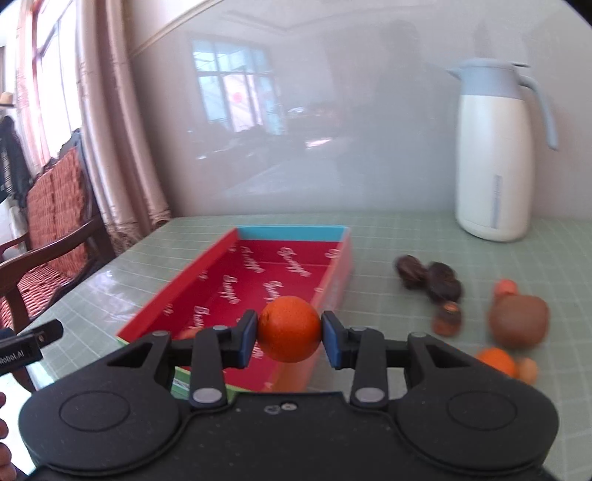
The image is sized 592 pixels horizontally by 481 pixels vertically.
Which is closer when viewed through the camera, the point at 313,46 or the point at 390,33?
the point at 390,33

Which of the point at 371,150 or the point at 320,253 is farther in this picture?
the point at 371,150

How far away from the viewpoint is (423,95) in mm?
381

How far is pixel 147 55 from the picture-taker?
55.8 centimetres

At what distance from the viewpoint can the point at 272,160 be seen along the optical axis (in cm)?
57.1

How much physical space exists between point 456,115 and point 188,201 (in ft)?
2.254

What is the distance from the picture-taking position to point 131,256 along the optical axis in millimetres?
533

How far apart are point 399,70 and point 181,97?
51.5 centimetres

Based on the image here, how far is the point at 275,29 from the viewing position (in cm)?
41.9

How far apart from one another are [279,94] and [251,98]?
6.6 centimetres

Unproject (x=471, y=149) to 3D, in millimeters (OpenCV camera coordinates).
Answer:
(253, -142, 304)

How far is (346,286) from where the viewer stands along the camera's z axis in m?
0.322

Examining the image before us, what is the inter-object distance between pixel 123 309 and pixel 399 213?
48.9 cm

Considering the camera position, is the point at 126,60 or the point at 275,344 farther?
the point at 126,60

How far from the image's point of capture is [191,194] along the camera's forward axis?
716 mm

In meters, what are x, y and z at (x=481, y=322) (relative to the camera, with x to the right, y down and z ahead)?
(0.190, 0.070, 0.218)

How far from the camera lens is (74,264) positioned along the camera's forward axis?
0.869 metres

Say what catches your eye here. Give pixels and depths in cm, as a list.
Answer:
- open red tray (259, 270): 38.6 cm
- tabletop (389, 237): 40.4 cm
- brown round fruit (518, 322): 16.4 cm
- white jug (494, 155): 27.7 cm
